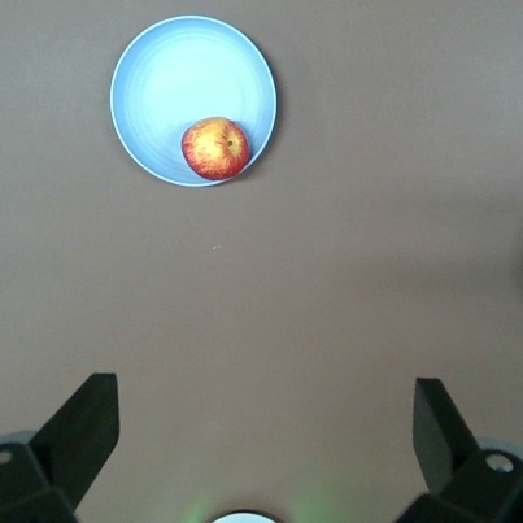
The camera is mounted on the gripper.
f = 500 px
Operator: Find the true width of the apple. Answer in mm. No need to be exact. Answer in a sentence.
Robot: The real width of the apple is roughly 72 millimetres.
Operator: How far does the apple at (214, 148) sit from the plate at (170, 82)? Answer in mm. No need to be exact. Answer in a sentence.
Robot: The straight-line distance between the plate and the apple is 113 millimetres.
